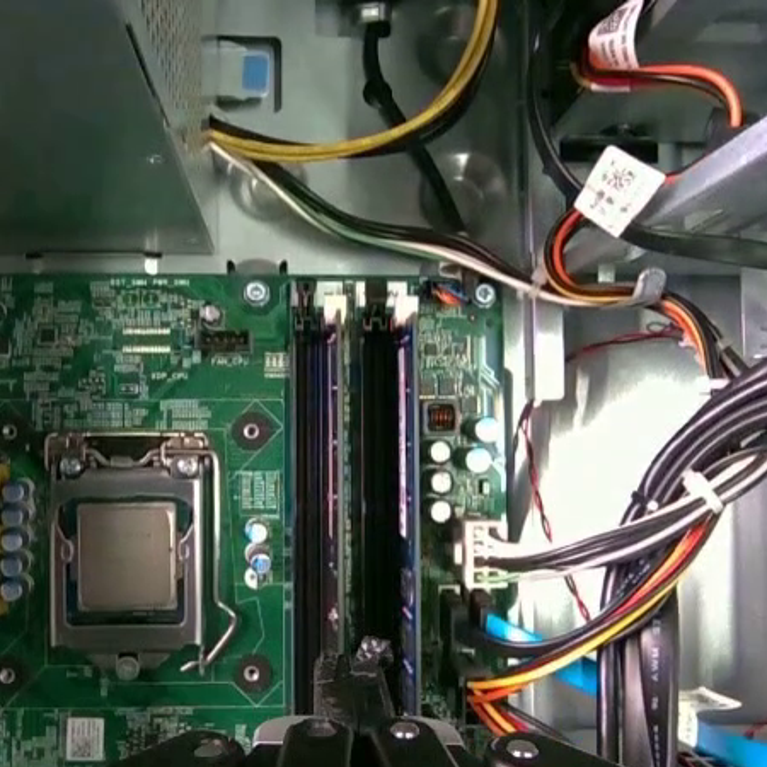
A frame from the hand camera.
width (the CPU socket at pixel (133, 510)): 2 in
